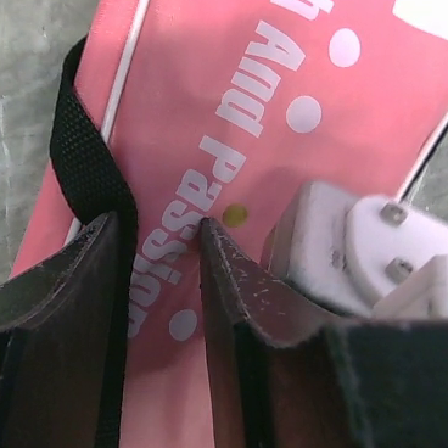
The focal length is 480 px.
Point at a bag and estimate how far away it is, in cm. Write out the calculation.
Pixel: (296, 27)
Edges: (98, 6), (385, 193)
Size in pixels = sqrt((385 - 98)**2 + (193 - 6)**2) = 343 px
Real size ~ 11.5 cm
Depth = focal length * real size / size in pixels = 480 * 11.5 / 343 = 16.1 cm
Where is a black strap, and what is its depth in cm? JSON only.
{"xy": [94, 185], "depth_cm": 14.4}
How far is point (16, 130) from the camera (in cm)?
15.1
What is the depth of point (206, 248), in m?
0.128
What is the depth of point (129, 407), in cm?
15.5
